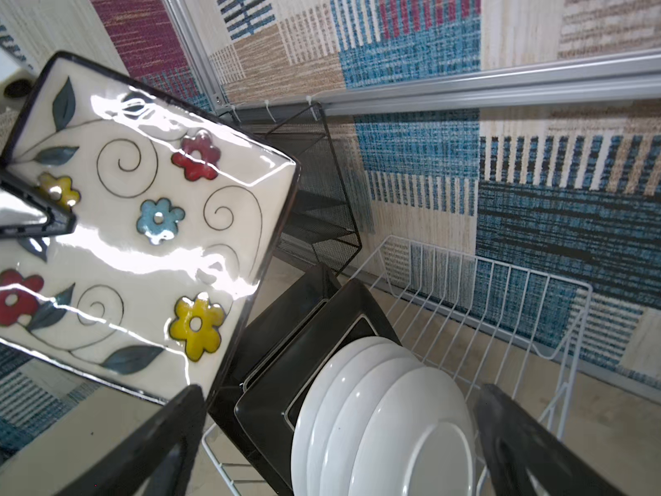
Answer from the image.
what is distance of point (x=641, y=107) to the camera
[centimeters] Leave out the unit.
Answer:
25.5
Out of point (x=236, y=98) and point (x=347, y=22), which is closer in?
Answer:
point (x=347, y=22)
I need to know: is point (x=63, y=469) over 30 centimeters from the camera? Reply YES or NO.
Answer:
YES
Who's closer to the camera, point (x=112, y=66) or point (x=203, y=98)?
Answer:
point (x=112, y=66)
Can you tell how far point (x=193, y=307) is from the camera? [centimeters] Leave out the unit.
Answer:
23.3
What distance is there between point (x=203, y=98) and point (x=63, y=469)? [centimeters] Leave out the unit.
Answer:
76.8
